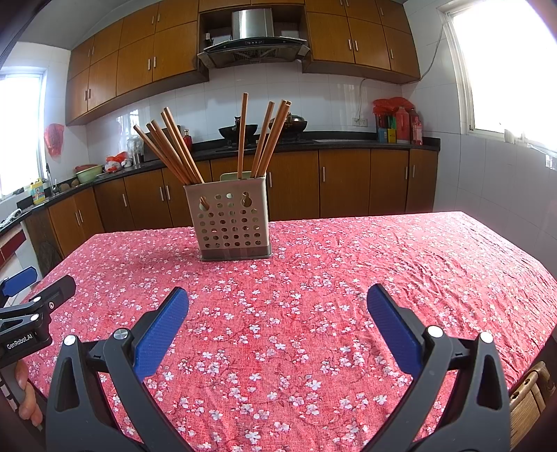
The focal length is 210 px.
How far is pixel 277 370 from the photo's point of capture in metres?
0.174

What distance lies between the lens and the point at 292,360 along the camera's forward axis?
7.25 inches

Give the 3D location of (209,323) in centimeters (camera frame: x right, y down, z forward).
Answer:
(-8.4, 11.9, 23.4)

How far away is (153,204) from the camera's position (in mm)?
1430

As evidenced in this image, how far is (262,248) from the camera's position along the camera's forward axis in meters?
0.365

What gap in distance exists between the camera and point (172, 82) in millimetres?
1378

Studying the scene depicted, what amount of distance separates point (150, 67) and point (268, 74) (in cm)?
107.3

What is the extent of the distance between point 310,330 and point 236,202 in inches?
8.37

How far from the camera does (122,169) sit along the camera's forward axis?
1.641 meters

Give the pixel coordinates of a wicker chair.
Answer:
[529,393]

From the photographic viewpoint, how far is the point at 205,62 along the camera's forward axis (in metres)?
1.334

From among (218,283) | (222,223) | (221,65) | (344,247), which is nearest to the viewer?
(218,283)

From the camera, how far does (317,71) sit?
5.173ft

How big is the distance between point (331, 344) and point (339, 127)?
2041 millimetres

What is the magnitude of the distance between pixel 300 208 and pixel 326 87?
1.230 metres

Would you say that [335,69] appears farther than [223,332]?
Yes

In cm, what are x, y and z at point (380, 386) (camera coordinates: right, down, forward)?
(9.5, 14.9, 14.1)

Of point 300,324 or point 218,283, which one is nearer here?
point 300,324
